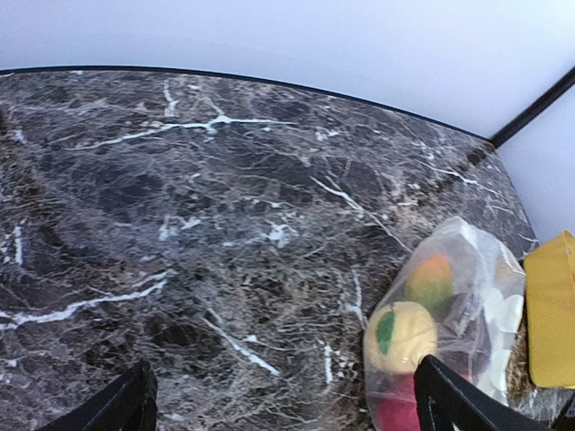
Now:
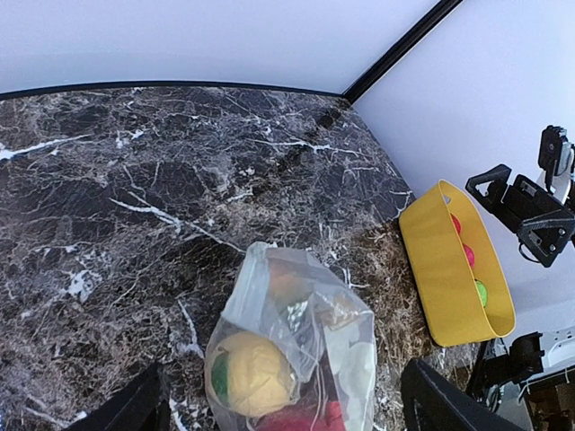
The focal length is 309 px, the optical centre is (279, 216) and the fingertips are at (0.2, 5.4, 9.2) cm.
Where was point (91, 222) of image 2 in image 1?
[294, 190]
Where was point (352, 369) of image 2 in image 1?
[503, 312]
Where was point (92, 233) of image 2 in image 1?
[295, 198]
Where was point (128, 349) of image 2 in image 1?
[307, 295]
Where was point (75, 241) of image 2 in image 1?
[280, 201]
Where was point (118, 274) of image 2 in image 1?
[311, 235]
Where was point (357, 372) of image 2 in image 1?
[505, 315]
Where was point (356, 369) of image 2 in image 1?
[505, 313]
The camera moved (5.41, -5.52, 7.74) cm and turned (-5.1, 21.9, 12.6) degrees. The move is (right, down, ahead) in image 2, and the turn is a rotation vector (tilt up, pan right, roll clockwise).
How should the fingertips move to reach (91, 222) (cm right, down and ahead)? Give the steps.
Same point in image 1: (294, 190)
Lens distortion: too large to triangulate
Estimated depth ≈ 25.7 cm
Right of the camera ≈ -18.0 cm
Down from the camera ≈ 0.5 cm
From the fingertips = (right, down, depth) − fingertips = (-18.0, 0.5, 25.7) − (0.2, 5.4, 9.2) = (-18.2, -4.9, 16.5) cm
Between the fingers? no
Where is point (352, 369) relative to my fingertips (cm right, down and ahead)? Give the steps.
Same point in image 1: (503, 312)
Lens distortion: significant, but it mostly cancels in the depth
With the camera's turn undone = (503, 312) rotated by (5.1, -21.9, -12.6) degrees = (364, 239)
Shift in y = 239 − 369 = -130 px
Pixels from centre = 239 − 216 = 23 px
Depth = (focal length × move down − pixels from centre × move ahead) / shift = (309 × (-5.52) − 23 × 7.74) / (-130) = (-1705.68 − 178.02) / (-130) = -1883.7 / (-130) = 14.5 cm
Right of the camera ≈ 3.8 cm
Down from the camera ≈ 8.0 cm
From the fingertips = (right, down, depth) − fingertips = (3.8, 8.0, 14.5) − (0.2, 5.4, 9.2) = (3.6, 2.6, 5.3) cm
Between the fingers? no
